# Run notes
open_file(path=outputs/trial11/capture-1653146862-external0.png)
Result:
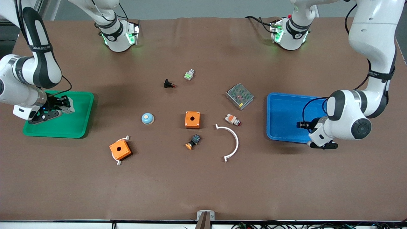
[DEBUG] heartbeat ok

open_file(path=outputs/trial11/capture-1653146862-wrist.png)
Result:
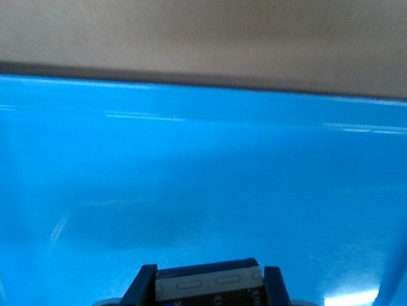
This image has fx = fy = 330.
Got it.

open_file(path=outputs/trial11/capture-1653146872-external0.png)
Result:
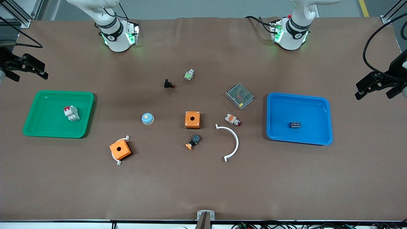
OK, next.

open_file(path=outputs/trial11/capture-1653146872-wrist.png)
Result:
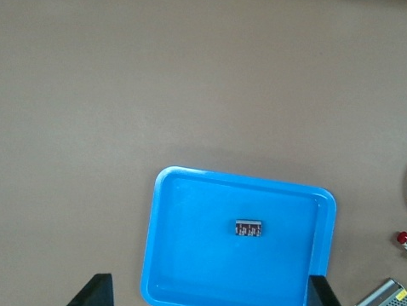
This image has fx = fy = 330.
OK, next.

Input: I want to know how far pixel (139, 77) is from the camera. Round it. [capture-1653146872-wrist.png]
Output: About 65 cm
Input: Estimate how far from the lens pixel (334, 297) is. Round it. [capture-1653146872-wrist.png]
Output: About 12 cm
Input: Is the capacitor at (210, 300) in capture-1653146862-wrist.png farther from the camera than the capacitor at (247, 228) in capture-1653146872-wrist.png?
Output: Nope
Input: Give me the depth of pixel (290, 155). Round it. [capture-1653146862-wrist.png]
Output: About 19 cm
